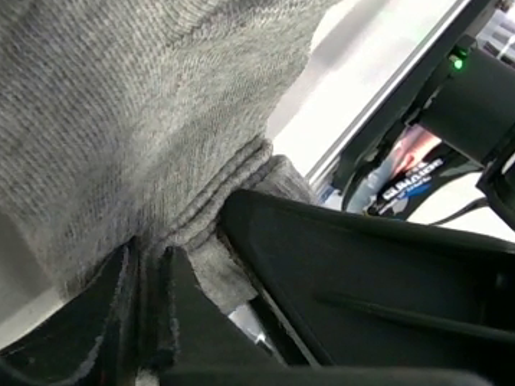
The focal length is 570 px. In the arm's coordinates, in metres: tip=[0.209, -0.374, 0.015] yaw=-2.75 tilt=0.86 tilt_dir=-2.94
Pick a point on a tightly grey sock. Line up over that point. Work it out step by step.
Tightly grey sock: pixel (78, 19)
Spot straight below the gripper: (124, 230)
Error right in the picture ≈ -0.004 m
Error up in the picture ≈ 0.079 m
Picture right, in the arm's axes = (cos(yaw), sin(yaw)) = (cos(-2.75), sin(-2.75)) = (-0.924, -0.382)
Picture up, in the arm's axes = (-sin(yaw), cos(yaw)) = (0.382, -0.924)
Move = error right · picture right + error up · picture up = -0.004 · (-0.924, -0.382) + 0.079 · (0.382, -0.924) = (0.034, -0.071) m
Goal = tip + move = (0.209, -0.374) + (0.034, -0.071) = (0.243, -0.445) m
Length of the move = √(0.034² + (-0.071)²) = 0.079 m
Lined up before moving (within 0.02 m)? 0.079 ≥ 0.02, so no
